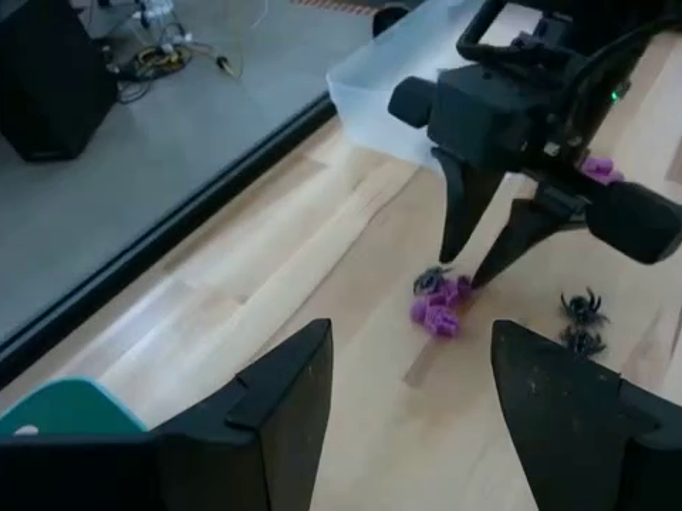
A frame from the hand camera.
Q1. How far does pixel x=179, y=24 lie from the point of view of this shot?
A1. I'd say 122.1 inches.

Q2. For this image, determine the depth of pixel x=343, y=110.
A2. It's 16.7 inches away.

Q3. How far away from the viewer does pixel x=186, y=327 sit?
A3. It's about 13.3 inches away.

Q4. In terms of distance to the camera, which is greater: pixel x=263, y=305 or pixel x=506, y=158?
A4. Pixel x=263, y=305 is the farther one.

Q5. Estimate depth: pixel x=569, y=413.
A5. 2.8 inches from the camera.

